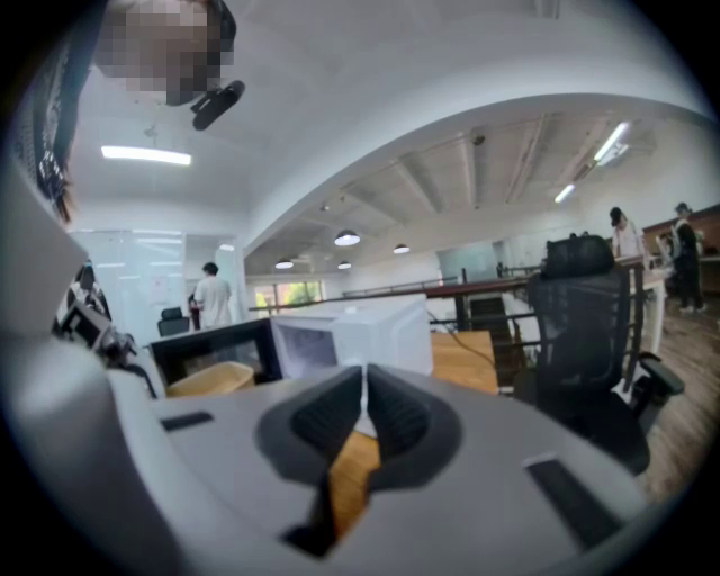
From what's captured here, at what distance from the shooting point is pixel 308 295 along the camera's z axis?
5.956 metres

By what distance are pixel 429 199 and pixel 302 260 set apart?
15.071ft

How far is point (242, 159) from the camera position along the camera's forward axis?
89.26 inches

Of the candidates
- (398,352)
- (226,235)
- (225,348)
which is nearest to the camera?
(398,352)

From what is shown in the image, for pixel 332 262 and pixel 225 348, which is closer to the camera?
pixel 225 348

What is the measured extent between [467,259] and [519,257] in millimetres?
1616

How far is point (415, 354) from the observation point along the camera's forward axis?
368mm

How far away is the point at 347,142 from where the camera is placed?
1352 millimetres

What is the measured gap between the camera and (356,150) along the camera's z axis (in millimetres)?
1293

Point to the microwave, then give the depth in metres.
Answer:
(360,331), 0.257 metres

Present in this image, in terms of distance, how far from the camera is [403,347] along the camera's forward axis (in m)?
0.320

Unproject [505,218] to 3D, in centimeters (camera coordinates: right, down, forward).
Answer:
(433.1, -187.8, 416.1)

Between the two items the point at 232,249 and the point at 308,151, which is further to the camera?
the point at 232,249

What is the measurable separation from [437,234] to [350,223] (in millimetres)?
2856

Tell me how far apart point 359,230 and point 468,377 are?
561.6cm

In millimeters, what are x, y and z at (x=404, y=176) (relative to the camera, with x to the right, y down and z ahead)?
(913, -2404, 3515)

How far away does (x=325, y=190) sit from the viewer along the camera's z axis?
1653 millimetres

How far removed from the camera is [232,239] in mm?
2719
